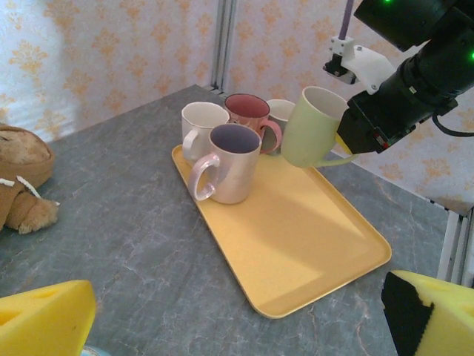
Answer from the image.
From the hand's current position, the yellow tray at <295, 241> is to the right.
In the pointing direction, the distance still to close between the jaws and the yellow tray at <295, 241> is 12.5 inches.
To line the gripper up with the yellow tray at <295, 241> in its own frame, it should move 3.8 inches right and 9.0 inches down.
